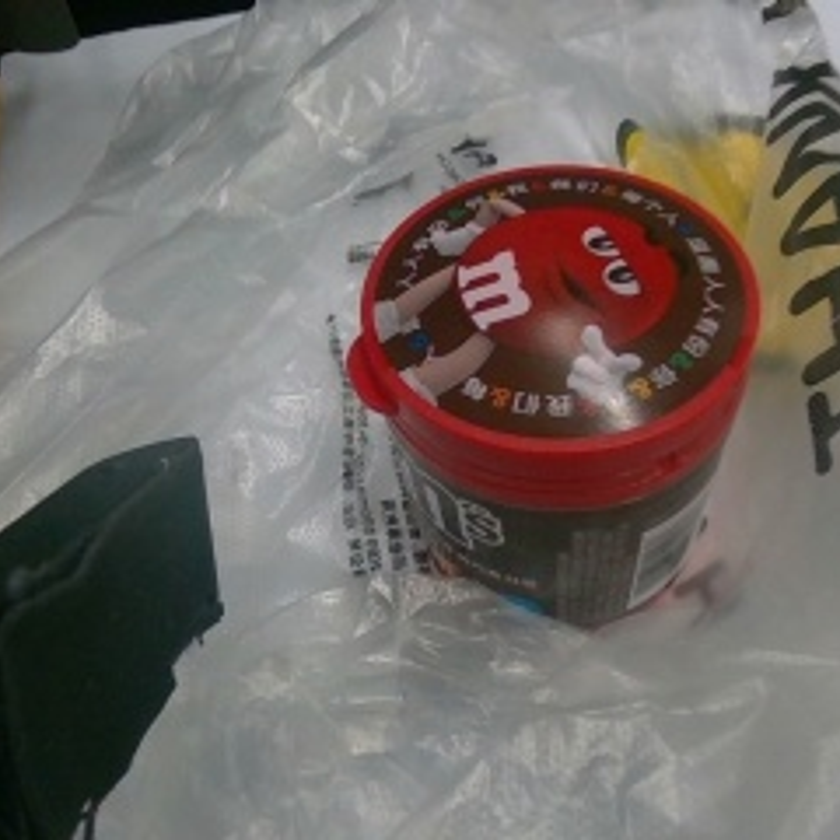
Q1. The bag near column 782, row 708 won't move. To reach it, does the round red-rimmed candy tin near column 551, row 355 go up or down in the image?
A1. down

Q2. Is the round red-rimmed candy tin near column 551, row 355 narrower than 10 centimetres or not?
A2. Yes.

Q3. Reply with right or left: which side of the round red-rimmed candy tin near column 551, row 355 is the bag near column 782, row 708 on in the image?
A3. right

